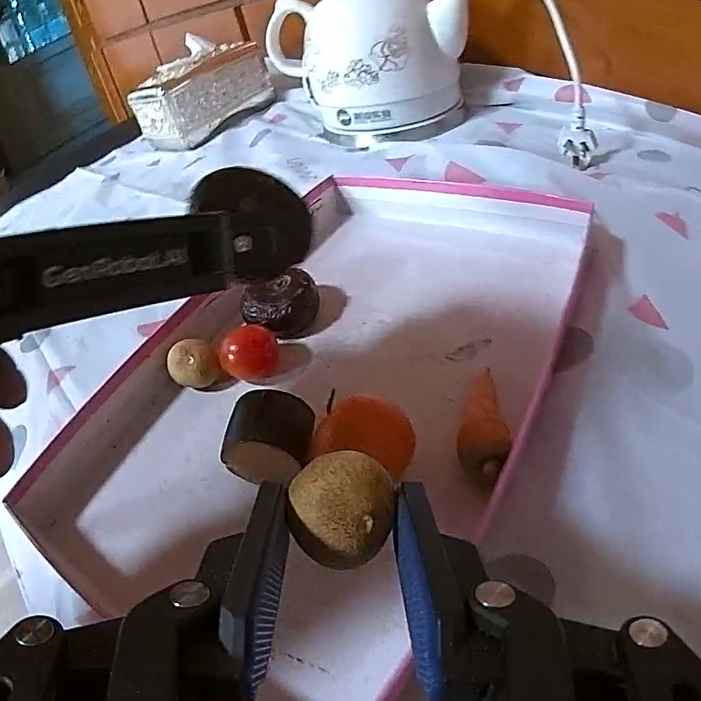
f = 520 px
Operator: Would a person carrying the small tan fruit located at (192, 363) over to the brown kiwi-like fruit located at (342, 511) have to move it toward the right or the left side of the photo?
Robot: right
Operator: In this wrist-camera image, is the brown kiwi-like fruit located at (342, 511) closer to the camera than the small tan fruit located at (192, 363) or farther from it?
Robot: closer
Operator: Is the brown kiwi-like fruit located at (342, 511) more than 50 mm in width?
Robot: no
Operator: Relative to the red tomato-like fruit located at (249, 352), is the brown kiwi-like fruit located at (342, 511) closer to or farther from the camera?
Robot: closer
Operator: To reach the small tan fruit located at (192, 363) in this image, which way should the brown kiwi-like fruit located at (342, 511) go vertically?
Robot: up
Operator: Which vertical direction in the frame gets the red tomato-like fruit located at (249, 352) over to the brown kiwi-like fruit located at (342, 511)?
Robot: down
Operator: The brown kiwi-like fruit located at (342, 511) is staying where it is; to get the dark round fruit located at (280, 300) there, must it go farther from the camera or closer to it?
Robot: closer
